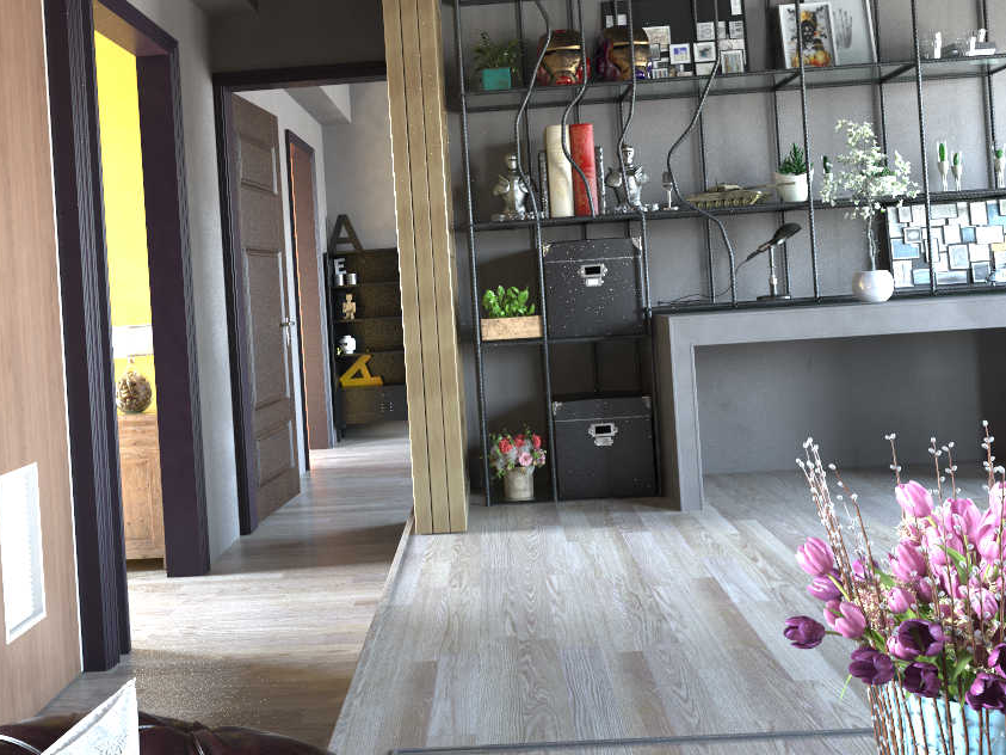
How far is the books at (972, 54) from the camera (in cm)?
542.5
